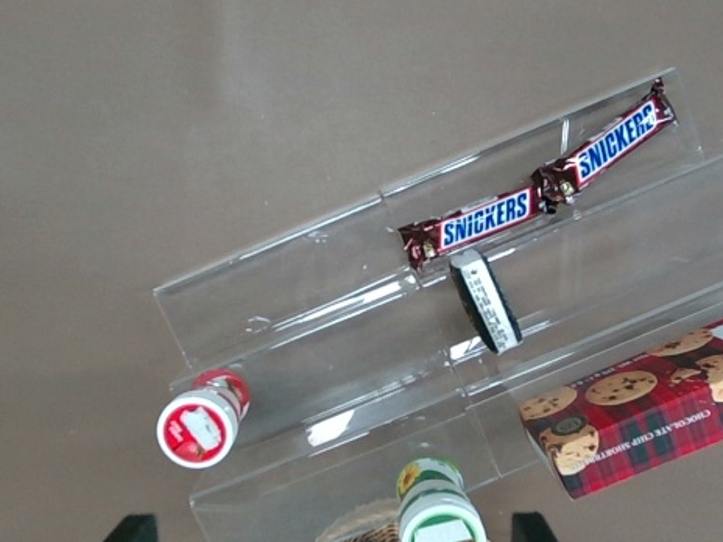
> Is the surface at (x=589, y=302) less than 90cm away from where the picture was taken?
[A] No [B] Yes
B
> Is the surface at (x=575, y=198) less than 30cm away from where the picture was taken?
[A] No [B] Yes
A
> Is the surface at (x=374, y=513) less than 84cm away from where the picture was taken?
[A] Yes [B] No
A
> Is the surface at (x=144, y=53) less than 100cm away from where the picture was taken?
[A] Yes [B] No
A
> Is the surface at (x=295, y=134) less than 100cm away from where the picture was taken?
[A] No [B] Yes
B
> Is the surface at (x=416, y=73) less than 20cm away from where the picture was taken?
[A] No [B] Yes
A
